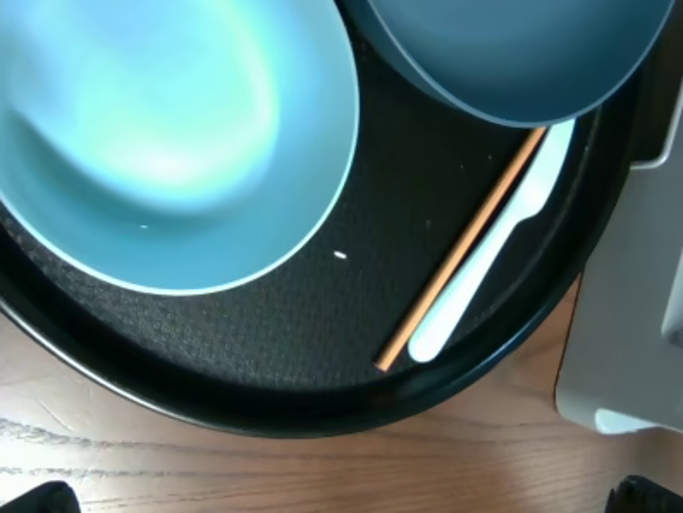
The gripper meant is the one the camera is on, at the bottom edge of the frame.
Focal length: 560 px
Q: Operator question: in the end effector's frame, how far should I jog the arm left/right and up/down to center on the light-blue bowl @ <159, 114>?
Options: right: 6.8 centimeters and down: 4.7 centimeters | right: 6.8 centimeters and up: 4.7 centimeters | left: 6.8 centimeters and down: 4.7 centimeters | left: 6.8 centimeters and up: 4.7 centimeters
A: left: 6.8 centimeters and up: 4.7 centimeters
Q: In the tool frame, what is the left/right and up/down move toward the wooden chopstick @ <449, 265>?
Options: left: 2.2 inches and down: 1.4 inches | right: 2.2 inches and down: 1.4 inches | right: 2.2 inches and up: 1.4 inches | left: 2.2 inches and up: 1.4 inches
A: right: 2.2 inches and down: 1.4 inches
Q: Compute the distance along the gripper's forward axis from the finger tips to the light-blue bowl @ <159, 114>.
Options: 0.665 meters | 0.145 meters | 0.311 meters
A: 0.145 meters
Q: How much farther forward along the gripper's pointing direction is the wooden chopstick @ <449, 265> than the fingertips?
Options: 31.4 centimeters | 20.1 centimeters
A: 20.1 centimeters
